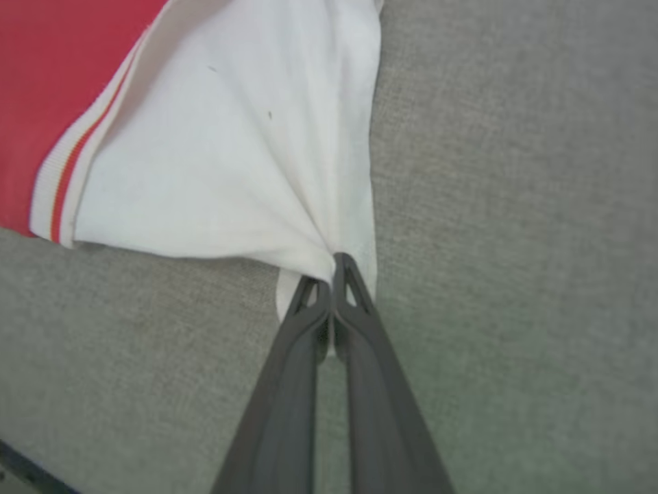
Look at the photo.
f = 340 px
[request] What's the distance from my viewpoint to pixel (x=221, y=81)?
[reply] 13.6 cm
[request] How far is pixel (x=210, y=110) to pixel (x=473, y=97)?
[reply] 10.6 cm
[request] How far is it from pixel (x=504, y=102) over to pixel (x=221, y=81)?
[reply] 11.6 cm
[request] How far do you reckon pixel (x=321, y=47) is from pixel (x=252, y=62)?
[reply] 2.9 cm
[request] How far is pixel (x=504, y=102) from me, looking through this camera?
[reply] 13.1 cm
